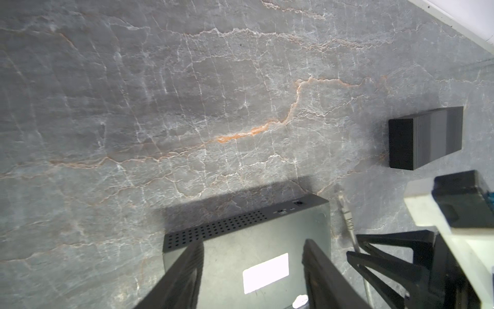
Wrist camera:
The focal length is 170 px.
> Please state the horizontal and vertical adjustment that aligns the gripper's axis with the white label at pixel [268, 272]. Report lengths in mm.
Move 18 millimeters right and 77 millimeters down.
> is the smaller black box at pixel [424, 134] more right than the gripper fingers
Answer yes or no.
yes
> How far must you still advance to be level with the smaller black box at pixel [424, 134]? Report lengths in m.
Still 0.155 meters.
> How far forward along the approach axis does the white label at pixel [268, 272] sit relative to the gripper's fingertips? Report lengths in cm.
3.6 centimeters in the pointing direction.
